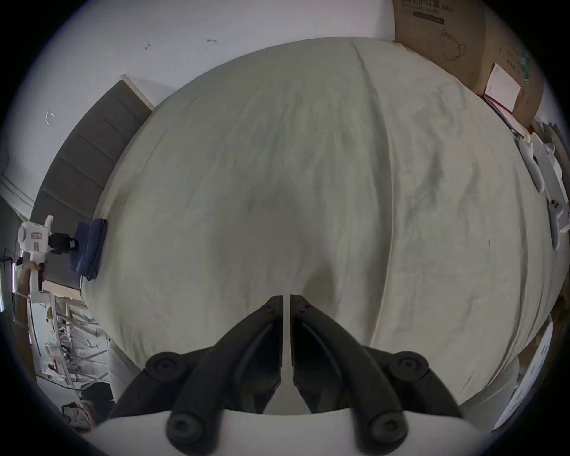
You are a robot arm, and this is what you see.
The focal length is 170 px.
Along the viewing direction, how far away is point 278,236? 0.151 m
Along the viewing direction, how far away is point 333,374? 0.047 m
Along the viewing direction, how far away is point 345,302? 0.119 m
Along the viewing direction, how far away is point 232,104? 0.275 m
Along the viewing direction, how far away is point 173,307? 0.158 m
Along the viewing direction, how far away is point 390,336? 0.099 m
